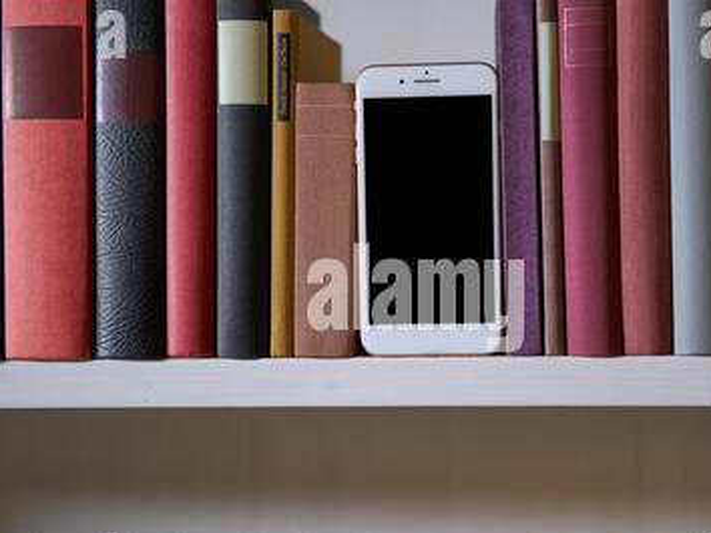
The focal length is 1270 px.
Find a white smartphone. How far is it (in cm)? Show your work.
Position in the image: (428, 210)
Edge pixels: (426, 65), (432, 352)
Size in pixels = sqrt((432 - 426)**2 + (352 - 65)**2) = 287 px
Real size ~ 15.8 cm
Depth = focal length * real size / size in pixels = 1270 * 15.8 / 287 = 69.9 cm
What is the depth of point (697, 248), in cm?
66.2
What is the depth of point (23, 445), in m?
0.87
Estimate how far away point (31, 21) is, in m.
0.68
